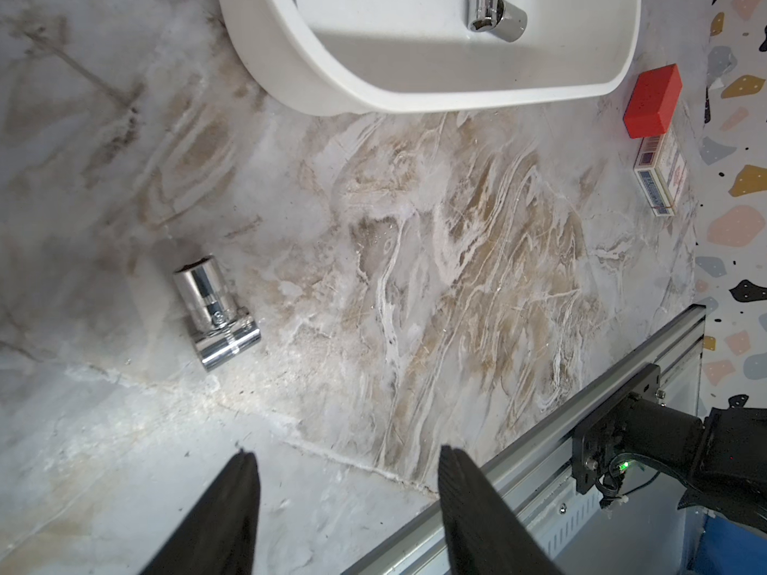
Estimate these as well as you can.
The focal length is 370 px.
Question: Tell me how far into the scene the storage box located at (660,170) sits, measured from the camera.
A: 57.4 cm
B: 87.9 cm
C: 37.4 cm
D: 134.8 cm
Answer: C

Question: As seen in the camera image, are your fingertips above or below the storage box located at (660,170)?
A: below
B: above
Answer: A

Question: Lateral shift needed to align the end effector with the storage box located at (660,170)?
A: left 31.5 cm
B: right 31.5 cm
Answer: B

